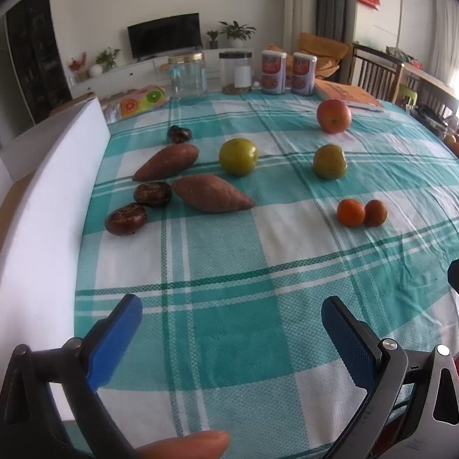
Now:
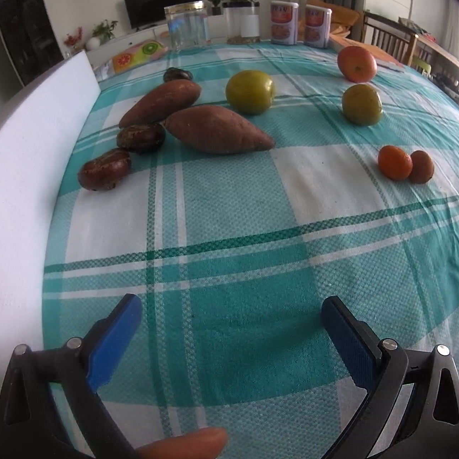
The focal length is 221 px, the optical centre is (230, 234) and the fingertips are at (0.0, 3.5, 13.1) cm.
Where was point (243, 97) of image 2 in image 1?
[232, 163]
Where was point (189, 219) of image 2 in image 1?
[192, 262]
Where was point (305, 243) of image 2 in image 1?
[272, 279]
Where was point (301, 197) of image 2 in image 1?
[272, 245]
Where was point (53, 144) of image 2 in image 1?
[78, 189]
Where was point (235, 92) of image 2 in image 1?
[225, 159]
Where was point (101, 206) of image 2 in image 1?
[124, 248]
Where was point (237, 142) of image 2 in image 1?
[226, 205]
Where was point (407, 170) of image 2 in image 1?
[360, 218]
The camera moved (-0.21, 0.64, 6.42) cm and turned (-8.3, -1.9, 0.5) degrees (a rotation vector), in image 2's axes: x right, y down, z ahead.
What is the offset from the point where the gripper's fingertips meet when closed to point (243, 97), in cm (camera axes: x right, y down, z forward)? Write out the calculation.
In image 1: (232, 163)
Lens distortion: too large to triangulate
Depth by eye ≈ 18.2 cm
Right of the camera ≈ 1.2 cm
Down from the camera ≈ -13.0 cm
From the fingertips = (right, down, depth) − fingertips = (1.2, -13.0, 18.2) − (0.0, 3.5, 13.1) = (1.2, -16.5, 5.1) cm
Between the fingers? no
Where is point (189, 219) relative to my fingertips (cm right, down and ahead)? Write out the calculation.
In image 1: (192, 262)
Lens distortion: too large to triangulate
Depth by eye ≈ 14.6 cm
Right of the camera = (x − centre x) × depth ÷ focal length = (189 − 230) × 14.6 ÷ 221 = -2.7 cm
Down from the camera = (y − centre y) × depth ÷ focal length = (219 − 234) × 14.6 ÷ 221 = -1.0 cm
From the fingertips = (right, down, depth) − fingertips = (-2.7, -1.0, 14.6) − (0.0, 3.5, 13.1) = (-2.7, -4.5, 1.5) cm
Between the fingers? no
